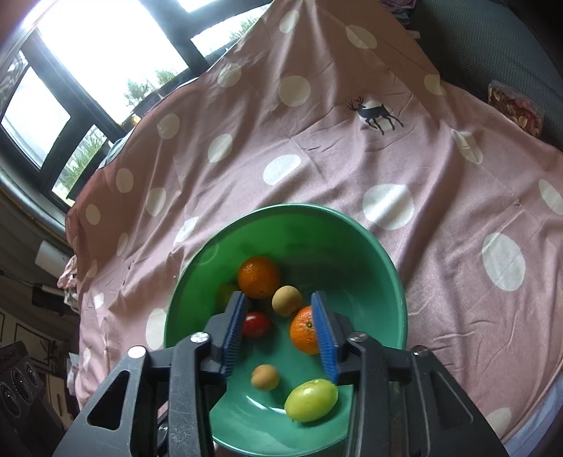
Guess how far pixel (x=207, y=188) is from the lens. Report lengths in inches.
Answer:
Approximately 16.2 in
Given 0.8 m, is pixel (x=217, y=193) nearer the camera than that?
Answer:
Yes
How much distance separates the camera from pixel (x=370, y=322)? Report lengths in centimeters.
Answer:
Approximately 16.2 cm
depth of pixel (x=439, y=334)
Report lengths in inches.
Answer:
Approximately 5.5 in
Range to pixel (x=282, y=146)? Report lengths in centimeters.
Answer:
Approximately 37.7 cm
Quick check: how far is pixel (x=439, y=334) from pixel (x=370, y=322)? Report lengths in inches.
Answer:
Approximately 2.7 in
